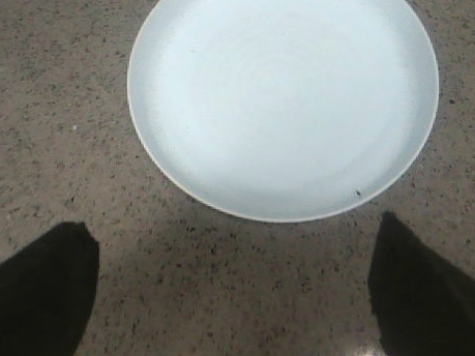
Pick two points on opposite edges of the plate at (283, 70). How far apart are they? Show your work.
Actual span ≈ 18.3 cm
Edge pixels: (127, 84), (438, 84)
Span in pixels = 438 - 127 = 311 px
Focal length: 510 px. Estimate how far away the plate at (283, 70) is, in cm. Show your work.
Distance = focal length · actual span / span in pixels = 510 · 18.3 / 311 = 30.0 cm
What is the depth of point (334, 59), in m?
0.323
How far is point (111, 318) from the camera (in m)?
0.276
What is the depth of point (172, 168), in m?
0.289
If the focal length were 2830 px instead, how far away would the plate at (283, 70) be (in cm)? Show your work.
Distance = focal length · actual span / span in pixels = 2830 · 18.3 / 311 = 166.5 cm
